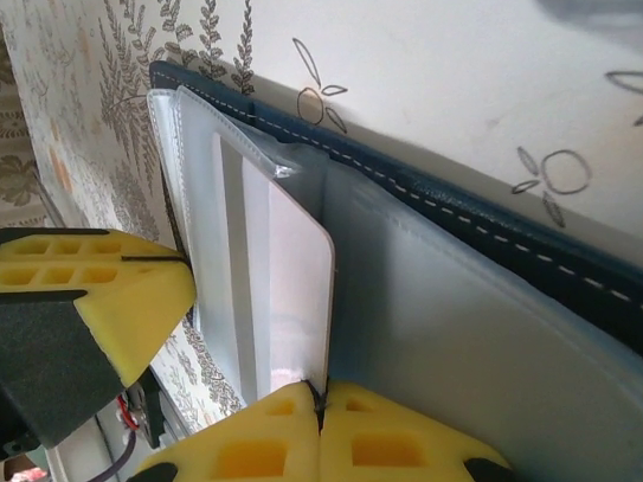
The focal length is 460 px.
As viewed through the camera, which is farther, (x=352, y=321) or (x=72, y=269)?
(x=72, y=269)

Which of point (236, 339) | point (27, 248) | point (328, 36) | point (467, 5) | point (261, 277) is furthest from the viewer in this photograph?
point (27, 248)

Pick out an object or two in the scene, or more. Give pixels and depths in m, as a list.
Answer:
- pale credit card (287, 296): 0.093 m

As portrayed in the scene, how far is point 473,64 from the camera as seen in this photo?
63mm

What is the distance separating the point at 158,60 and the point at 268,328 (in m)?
0.094

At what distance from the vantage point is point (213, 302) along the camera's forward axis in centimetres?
14.3

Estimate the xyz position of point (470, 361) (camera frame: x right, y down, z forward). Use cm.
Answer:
(2.2, 1.8, 6.9)

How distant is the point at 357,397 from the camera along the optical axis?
0.273ft

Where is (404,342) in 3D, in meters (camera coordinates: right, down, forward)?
(0.014, 0.017, 0.080)

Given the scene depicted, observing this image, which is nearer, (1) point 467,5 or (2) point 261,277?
(1) point 467,5

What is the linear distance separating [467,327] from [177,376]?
8.56 inches

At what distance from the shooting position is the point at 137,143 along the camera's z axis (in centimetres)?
19.2

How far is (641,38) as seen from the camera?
0.047 m

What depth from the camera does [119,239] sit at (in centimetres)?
16.8

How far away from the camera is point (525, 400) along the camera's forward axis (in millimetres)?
63

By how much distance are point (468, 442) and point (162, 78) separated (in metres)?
0.127

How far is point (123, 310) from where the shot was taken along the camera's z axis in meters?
0.140
